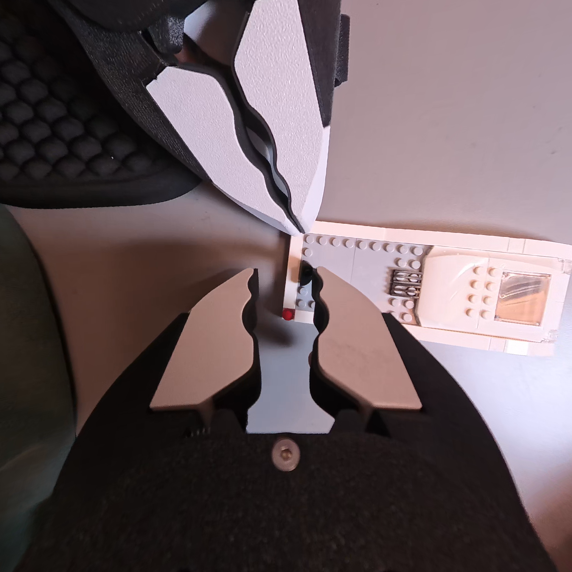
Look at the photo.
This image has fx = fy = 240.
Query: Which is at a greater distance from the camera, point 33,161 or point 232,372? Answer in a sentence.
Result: The farther one is point 33,161.
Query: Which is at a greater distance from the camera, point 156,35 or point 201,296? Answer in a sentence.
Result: The farther one is point 201,296.
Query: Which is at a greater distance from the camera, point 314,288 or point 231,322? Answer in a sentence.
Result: The farther one is point 314,288.
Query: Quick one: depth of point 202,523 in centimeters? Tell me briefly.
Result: Approximately 4.1 centimetres.
